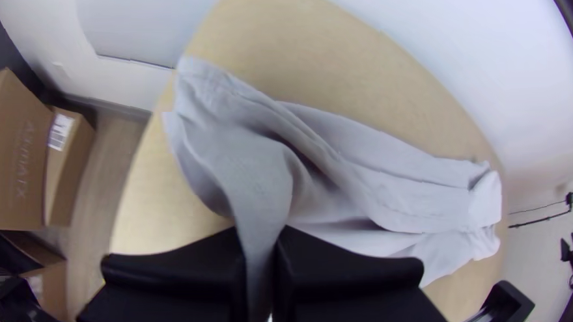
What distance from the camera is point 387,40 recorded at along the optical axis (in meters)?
0.35

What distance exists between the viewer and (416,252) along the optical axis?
237 mm

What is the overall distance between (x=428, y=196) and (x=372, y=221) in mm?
126

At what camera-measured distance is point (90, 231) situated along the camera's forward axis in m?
0.67

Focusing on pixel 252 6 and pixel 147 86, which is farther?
pixel 147 86

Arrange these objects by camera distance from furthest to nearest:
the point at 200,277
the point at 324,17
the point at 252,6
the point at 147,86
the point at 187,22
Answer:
the point at 147,86
the point at 187,22
the point at 324,17
the point at 252,6
the point at 200,277

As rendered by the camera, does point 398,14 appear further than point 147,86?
No

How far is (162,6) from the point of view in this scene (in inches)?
13.15

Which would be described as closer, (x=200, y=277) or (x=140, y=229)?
(x=200, y=277)

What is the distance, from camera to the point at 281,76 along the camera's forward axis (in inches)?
8.81

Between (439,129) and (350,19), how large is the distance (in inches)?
9.91

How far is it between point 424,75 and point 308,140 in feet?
1.23

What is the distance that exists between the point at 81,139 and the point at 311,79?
97.1cm

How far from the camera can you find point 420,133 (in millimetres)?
310

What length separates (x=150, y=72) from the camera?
1.864 ft

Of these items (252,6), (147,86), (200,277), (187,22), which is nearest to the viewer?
(200,277)

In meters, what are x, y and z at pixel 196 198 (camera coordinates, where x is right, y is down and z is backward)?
(-0.069, 0.029, -0.161)

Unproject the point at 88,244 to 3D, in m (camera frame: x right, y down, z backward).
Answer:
(-0.858, 0.374, -0.647)

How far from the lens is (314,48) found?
10.14 inches

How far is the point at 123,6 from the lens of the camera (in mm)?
308

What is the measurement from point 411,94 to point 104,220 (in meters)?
1.13

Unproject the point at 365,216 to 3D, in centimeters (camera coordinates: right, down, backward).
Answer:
(7.8, 5.4, -20.7)

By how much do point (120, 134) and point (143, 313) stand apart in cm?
108.0
